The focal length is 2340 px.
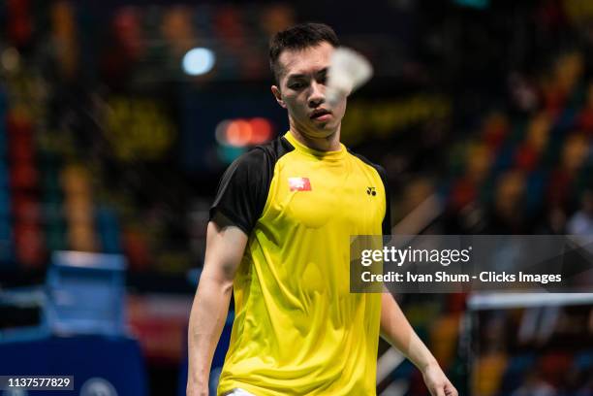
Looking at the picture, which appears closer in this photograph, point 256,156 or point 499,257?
point 256,156

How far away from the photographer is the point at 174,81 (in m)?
41.5

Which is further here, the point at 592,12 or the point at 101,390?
the point at 592,12

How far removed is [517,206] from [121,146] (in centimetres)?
818

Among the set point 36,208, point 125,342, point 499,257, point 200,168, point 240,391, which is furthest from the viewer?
point 200,168

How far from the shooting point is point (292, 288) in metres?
7.20

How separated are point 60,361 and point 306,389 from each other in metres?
4.79

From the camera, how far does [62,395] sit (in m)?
11.3

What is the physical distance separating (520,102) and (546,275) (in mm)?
20858

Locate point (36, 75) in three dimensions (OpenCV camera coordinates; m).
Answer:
(-3.27, -1.54, 29.42)

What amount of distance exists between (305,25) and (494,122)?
2498 centimetres

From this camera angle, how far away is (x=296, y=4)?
41719 mm

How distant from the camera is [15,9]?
99.6ft

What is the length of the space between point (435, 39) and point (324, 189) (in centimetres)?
3020

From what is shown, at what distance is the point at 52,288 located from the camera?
51.9 ft

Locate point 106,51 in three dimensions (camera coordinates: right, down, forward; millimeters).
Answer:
(-3065, -2347, 37656)

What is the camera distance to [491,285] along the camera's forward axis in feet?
38.9

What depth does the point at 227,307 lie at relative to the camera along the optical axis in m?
7.21

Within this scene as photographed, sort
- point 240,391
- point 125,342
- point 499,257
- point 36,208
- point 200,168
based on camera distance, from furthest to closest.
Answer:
point 200,168
point 36,208
point 125,342
point 499,257
point 240,391

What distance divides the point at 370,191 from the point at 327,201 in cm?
32

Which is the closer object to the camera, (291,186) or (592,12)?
(291,186)

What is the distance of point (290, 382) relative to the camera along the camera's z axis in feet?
23.3

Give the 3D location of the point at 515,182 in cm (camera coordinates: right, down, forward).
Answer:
(249, -17, 2650)
